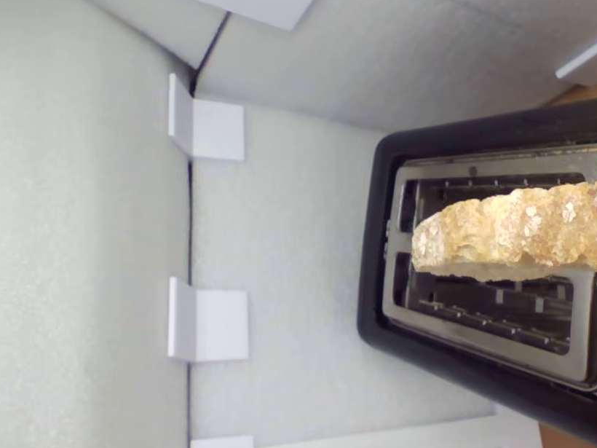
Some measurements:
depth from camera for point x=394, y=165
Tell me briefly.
Point x=394, y=165 has a depth from the camera of 59.8 cm.
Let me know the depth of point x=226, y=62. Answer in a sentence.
The distance between the camera and point x=226, y=62 comes out to 64.8 cm.
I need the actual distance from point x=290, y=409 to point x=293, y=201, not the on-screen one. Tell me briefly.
The estimated distance from point x=293, y=201 to point x=290, y=409 is 25.2 cm.
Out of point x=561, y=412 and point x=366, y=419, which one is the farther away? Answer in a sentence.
When point x=561, y=412 and point x=366, y=419 are compared by camera distance, the farther is point x=366, y=419.
